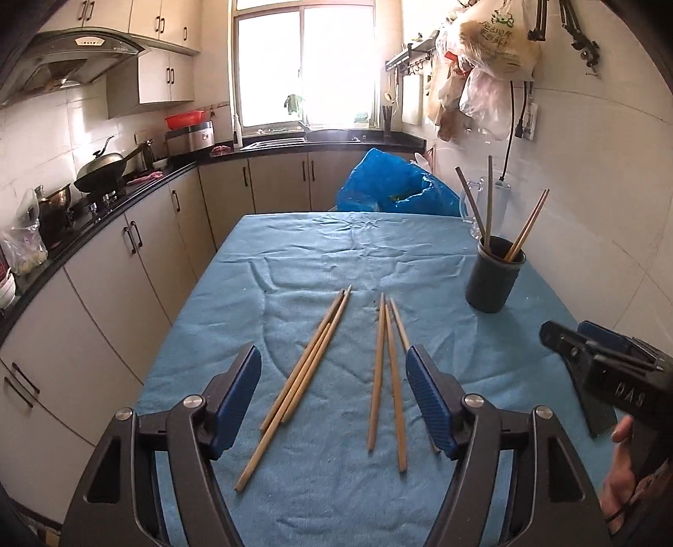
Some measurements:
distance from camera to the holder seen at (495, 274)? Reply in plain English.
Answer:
Close to 0.319 meters.
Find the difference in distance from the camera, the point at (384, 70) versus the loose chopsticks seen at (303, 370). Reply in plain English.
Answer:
Around 1.166 meters deeper.
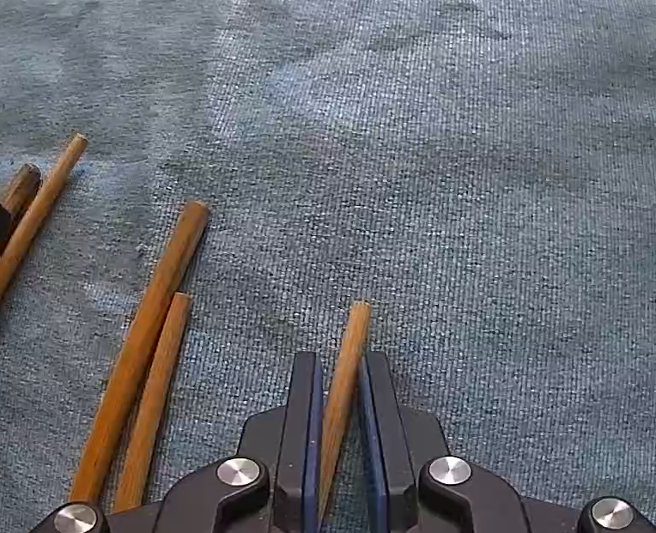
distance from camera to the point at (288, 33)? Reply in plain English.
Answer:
Close to 0.160 meters.
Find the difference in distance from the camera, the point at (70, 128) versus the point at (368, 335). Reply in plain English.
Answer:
Around 0.028 meters deeper.
